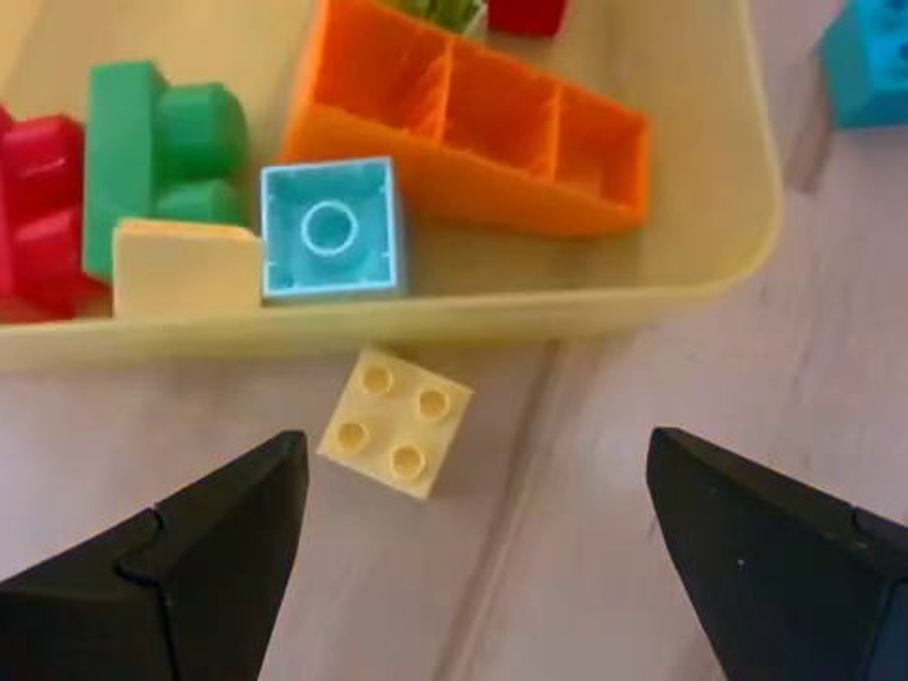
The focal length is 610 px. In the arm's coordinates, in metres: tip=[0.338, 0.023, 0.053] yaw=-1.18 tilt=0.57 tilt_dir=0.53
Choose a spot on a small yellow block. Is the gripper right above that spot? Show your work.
Small yellow block: at (396, 419)
Spot straight below the gripper: (482, 463)
Offset right in the picture ≈ -0.021 m
Offset up in the picture ≈ 0.011 m
Picture right, in the arm's axes = (cos(yaw), sin(yaw)) = (cos(-1.18), sin(-1.18)) = (0.381, -0.925)
Picture up, in the arm's axes = (-sin(yaw), cos(yaw)) = (0.925, 0.381)
Move = offset right × picture right + offset up × picture up = -0.021 × (0.381, -0.925) + 0.011 × (0.925, 0.381) = (0.002, 0.024) m
New position = tip + move = (0.338, 0.023) + (0.002, 0.024) = (0.340, 0.047) m
Distance to move = √(0.002² + 0.024²) = 0.024 m
Lined up (within 0.02 m)? 0.024 ≥ 0.02, so no
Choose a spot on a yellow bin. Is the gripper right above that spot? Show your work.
Yellow bin: at (661, 53)
Spot straight below the gripper: (482, 463)
Offset right in the picture ≈ 0.060 m
Offset up in the picture ≈ 0.128 m
Picture right, in the arm's axes = (cos(yaw), sin(yaw)) = (cos(-1.18), sin(-1.18)) = (0.381, -0.925)
Picture up, in the arm's axes = (-sin(yaw), cos(yaw)) = (0.925, 0.381)
Move = offset right × picture right + offset up × picture up = 0.060 × (0.381, -0.925) + 0.128 × (0.925, 0.381) = (0.141, -0.007) m
New position = tip + move = (0.338, 0.023) + (0.141, -0.007) = (0.479, 0.016) m
Distance to move = √(0.141² + (-0.007)²) = 0.141 m
Lined up (within 0.02 m)? 0.141 ≥ 0.02, so no
